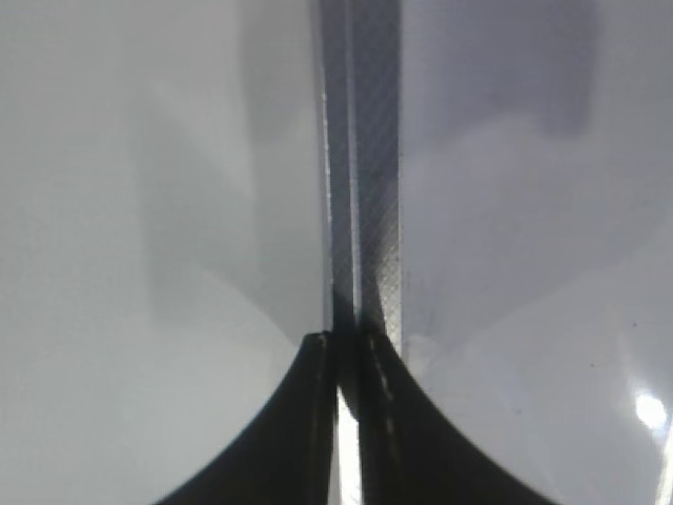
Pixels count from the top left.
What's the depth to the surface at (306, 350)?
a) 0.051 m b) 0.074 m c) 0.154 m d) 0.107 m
d
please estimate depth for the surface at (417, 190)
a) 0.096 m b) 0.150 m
a
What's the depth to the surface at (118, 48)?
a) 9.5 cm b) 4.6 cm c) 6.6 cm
a
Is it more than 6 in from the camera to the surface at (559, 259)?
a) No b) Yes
a
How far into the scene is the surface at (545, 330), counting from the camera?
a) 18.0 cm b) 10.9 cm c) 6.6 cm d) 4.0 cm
b
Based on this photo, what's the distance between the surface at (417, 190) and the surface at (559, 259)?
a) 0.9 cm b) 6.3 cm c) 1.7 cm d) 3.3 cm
d
